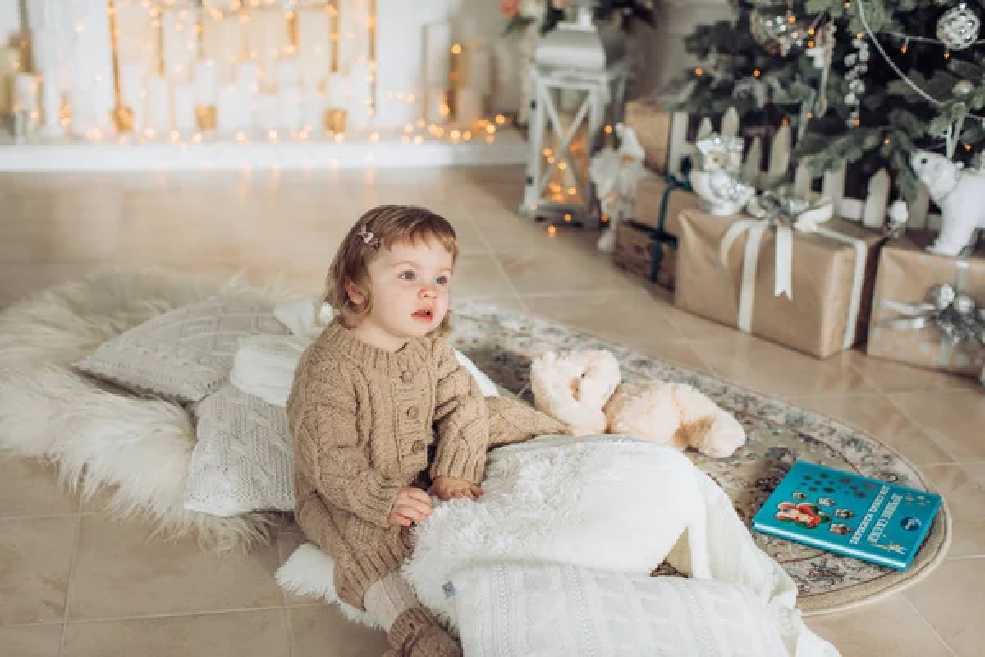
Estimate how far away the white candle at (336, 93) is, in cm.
473.8
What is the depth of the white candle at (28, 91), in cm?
437.9
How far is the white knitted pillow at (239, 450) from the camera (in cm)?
210.9
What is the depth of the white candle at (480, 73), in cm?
478.9
